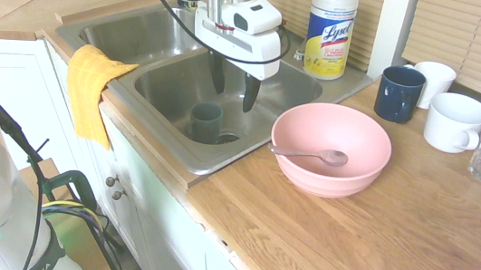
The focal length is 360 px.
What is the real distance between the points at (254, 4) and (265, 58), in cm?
8.6
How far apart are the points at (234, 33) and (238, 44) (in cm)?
2.0
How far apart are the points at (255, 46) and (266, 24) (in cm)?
3.7
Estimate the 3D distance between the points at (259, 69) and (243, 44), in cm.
5.2
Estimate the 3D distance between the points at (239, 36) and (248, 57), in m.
0.04
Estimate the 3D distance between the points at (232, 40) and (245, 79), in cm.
7.1
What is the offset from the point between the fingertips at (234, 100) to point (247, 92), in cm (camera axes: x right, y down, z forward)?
2.4, -1.0, -6.8
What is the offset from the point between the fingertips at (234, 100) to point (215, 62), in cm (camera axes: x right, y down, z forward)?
-3.6, -7.2, -1.8
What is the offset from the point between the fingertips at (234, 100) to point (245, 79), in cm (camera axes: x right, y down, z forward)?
2.1, -3.3, -7.9
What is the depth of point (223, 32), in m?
0.61
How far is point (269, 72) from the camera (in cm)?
56.9
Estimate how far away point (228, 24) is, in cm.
55.7
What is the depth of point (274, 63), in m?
0.57
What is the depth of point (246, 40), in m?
0.57
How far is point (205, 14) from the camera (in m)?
0.63
